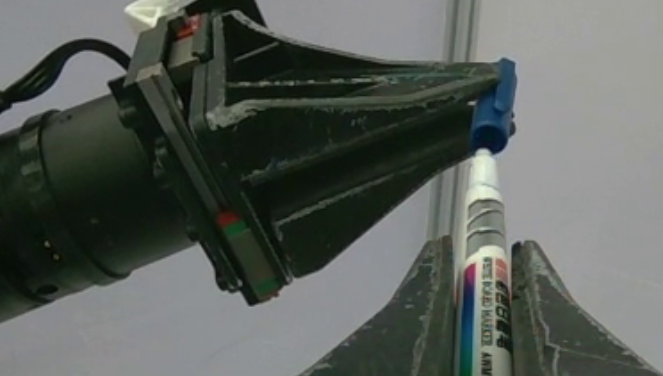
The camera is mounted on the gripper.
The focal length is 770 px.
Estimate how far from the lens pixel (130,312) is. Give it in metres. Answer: That's 0.759 m.
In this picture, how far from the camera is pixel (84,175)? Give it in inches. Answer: It's about 9.7 in away.
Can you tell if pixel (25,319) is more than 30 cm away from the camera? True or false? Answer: true
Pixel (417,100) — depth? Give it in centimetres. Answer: Around 22.1 cm.
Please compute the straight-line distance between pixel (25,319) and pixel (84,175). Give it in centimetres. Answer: My estimate is 49.7 cm.
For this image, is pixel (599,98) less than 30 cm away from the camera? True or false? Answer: false
